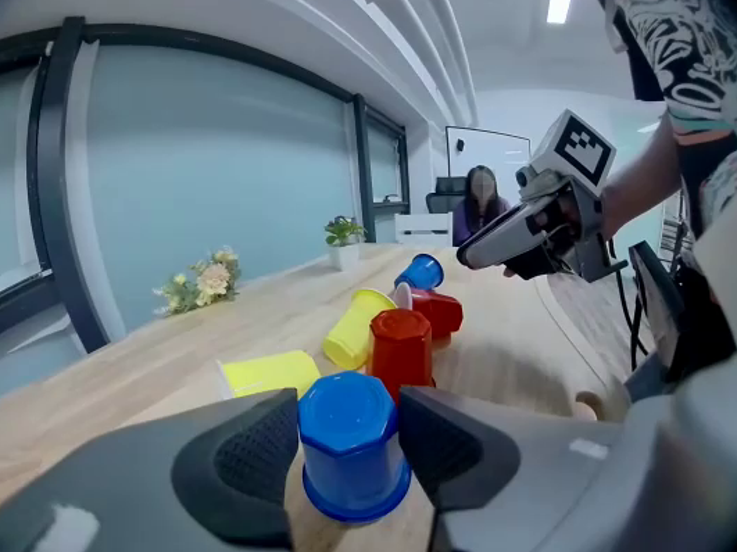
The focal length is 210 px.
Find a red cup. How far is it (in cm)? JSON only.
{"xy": [399, 362], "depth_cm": 14.7}
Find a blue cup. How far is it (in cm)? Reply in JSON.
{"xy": [356, 473], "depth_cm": 8.7}
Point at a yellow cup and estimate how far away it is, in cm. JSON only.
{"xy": [293, 369], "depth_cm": 16.1}
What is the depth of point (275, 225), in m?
1.02
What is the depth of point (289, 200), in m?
1.06
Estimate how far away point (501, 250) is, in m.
0.17
